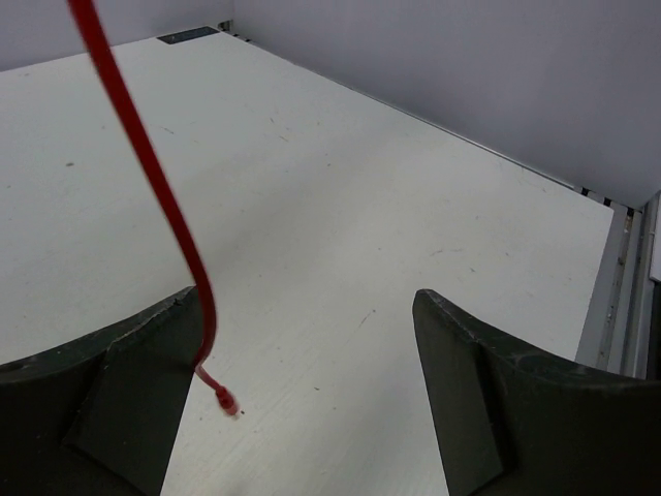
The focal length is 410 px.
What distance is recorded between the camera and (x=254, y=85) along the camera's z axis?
0.58m

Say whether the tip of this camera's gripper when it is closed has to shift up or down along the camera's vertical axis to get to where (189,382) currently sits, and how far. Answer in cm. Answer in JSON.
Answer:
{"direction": "down", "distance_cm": 2.7}

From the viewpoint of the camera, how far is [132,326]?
0.10m

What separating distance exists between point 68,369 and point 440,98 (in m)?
0.64

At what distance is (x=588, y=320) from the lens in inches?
14.29

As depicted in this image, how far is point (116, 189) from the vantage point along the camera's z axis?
0.39 meters

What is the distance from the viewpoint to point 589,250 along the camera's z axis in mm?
433

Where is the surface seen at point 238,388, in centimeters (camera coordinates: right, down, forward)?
(-5.7, 9.2, 27.3)

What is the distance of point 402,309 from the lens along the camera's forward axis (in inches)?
13.37

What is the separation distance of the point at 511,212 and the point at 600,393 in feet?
1.49

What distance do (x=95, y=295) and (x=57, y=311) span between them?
2.7cm

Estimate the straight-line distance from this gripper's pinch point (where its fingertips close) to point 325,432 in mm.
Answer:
150

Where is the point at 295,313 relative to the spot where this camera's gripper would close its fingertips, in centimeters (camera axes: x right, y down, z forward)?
(-1.6, 3.2, 17.2)

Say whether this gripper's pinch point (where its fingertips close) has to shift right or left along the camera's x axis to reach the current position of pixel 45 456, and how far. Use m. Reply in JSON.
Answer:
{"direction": "left", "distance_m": 0.042}

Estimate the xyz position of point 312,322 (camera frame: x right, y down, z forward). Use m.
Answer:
(-0.008, 0.055, 0.318)

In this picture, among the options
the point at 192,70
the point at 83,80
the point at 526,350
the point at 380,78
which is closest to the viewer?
the point at 526,350

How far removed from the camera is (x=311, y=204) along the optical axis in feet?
1.37

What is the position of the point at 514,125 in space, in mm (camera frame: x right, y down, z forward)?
(273, -180, 572)

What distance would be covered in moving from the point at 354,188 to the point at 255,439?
0.28 meters

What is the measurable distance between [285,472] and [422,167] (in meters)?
0.37

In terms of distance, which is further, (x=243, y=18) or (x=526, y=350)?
(x=243, y=18)

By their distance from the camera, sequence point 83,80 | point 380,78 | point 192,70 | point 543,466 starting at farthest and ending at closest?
point 380,78
point 192,70
point 83,80
point 543,466

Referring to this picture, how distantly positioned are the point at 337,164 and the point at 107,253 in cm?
26.0

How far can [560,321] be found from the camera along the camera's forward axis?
0.36m

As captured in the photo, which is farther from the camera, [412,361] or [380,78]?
[380,78]

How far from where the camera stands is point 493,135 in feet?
1.95
